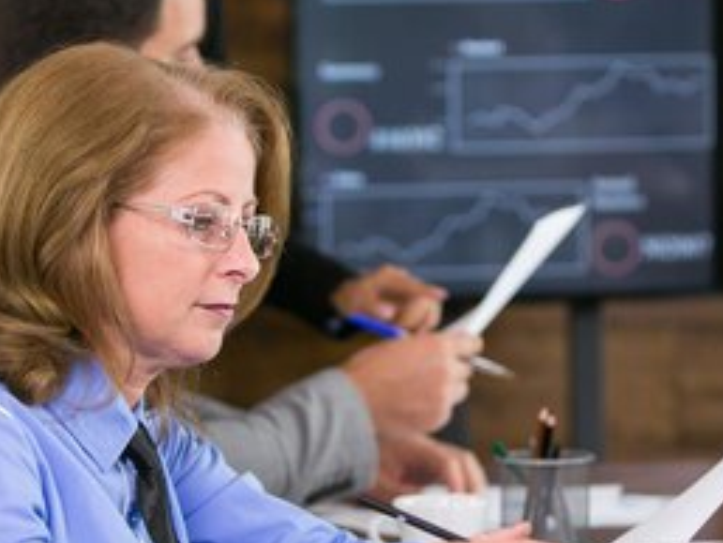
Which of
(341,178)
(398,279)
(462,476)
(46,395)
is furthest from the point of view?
(341,178)

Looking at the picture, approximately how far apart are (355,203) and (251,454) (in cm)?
199

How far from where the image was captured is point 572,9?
14.8 feet

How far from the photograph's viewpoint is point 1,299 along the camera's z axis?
5.82 feet

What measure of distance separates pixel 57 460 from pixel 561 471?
0.62 m

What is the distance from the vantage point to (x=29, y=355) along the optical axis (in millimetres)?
1765

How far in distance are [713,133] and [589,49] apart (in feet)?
0.85

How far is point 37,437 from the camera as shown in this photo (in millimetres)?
1723

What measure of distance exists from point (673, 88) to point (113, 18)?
2.14m

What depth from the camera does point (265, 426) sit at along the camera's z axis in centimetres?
257

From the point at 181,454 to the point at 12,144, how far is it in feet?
1.05

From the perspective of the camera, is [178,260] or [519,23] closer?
[178,260]

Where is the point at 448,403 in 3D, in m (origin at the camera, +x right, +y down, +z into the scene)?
(0.09, 0.13, 2.71)

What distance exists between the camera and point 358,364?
2709mm

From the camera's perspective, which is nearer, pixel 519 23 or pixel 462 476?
pixel 462 476

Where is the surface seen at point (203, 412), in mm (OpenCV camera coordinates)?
(-158, 141, 2675)

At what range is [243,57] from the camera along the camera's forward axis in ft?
15.9

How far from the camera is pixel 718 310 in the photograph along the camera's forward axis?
5007mm

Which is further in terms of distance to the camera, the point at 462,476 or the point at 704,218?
the point at 704,218

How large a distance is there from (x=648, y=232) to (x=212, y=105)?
9.07 feet

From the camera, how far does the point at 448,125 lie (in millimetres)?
4507

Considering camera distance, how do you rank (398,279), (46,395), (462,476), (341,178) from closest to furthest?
(46,395) → (462,476) → (398,279) → (341,178)

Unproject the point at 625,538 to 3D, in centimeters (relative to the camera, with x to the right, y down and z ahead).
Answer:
(17, 17, 168)
